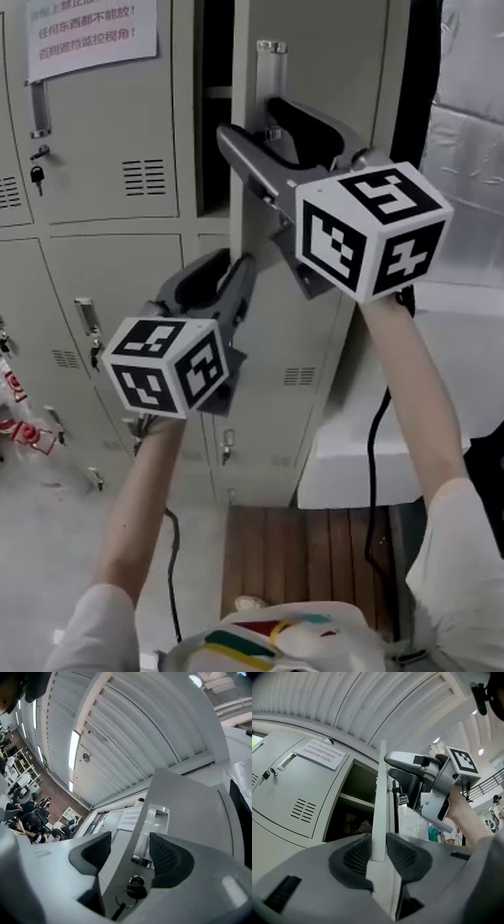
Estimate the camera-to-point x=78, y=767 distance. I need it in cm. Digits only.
222
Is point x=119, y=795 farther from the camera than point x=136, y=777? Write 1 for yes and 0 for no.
1
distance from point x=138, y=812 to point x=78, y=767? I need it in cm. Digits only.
272
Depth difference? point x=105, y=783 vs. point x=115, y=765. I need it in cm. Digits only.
69
